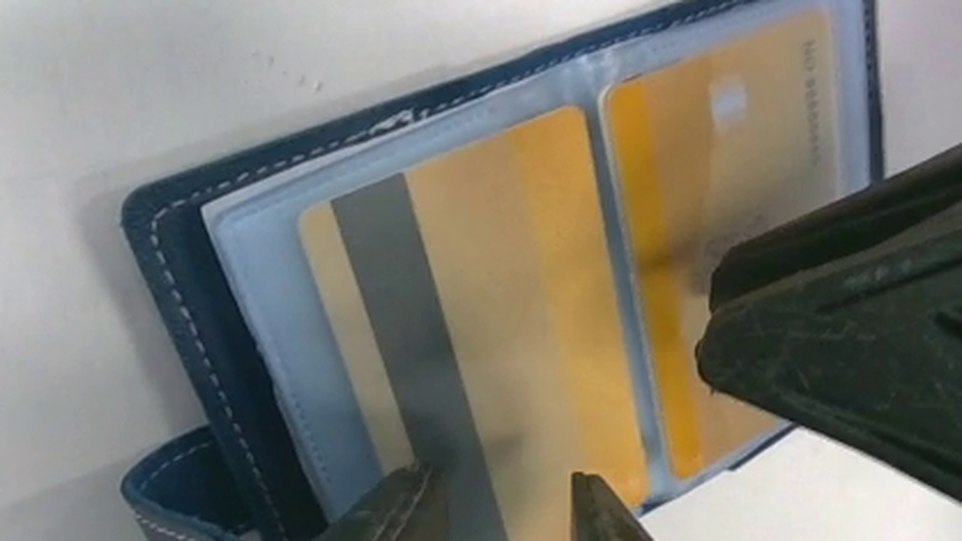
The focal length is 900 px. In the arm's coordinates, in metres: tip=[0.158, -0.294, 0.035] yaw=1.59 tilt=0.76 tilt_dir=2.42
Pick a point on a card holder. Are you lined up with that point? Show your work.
Card holder: pixel (454, 277)
Where the gripper would land if lowered straight down: (459, 447)
Error right in the picture ~ 0.001 m
Error up in the picture ~ 0.032 m
Picture right, in the arm's axes = (cos(yaw), sin(yaw)) = (cos(1.59), sin(1.59)) = (-0.019, 1.000)
Picture up, in the arm's axes = (-sin(yaw), cos(yaw)) = (-1.000, -0.019)
Move = error right * picture right + error up * picture up = 0.001 * (-0.019, 1.000) + 0.032 * (-1.000, -0.019) = (-0.032, 0.000) m
New position = tip + move = (0.158, -0.294) + (-0.032, 0.000) = (0.126, -0.294) m
Length of the move = sqrt((-0.032)**2 + 0.000**2) = 0.032 m
Lined up (within 0.02 m)? 0.032 >= 0.02, so no
